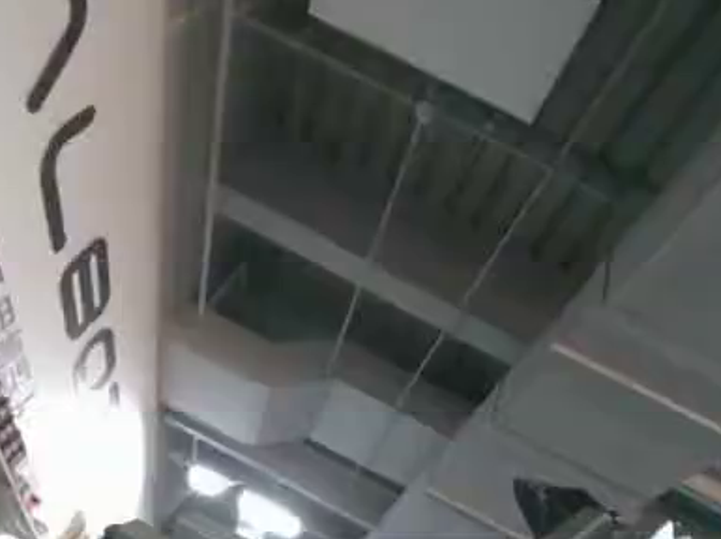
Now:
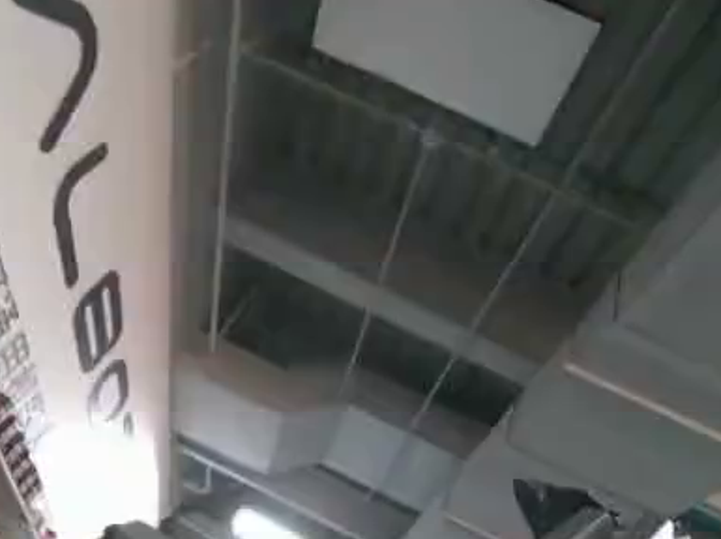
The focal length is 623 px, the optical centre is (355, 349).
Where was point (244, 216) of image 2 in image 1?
[235, 186]
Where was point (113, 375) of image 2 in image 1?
[99, 343]
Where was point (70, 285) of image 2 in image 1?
[56, 250]
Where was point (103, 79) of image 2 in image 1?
[93, 38]
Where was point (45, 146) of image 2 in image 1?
[32, 106]
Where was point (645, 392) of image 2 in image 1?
[629, 373]
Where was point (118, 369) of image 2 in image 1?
[105, 337]
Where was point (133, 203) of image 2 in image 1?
[123, 168]
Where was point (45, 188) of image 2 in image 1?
[32, 149]
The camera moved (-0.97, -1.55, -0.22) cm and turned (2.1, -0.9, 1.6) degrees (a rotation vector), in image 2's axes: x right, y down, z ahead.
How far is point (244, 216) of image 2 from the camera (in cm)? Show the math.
Match in image 1: (235, 186)
Lens distortion: small
Corrected for the turn = (235, 186) rotated by (-2.1, 0.9, -1.6) degrees = (242, 214)
Shift in x = 242 − 244 = -2 px, too small to triangulate
Depth by eye ≈ 396.9 cm
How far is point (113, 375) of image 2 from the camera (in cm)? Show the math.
Match in image 1: (99, 343)
Lens distortion: small
Corrected for the turn = (99, 343) rotated by (-2.1, 0.9, -1.6) degrees = (110, 373)
Shift in x = 110 − 113 = -3 px, too small to triangulate
Depth by eye ≈ 412.0 cm
